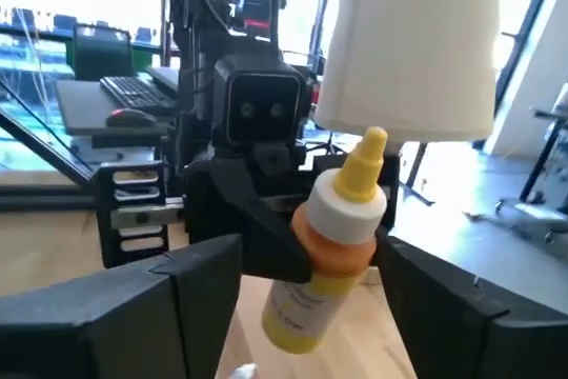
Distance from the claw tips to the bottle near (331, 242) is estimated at 1.6 centimetres.
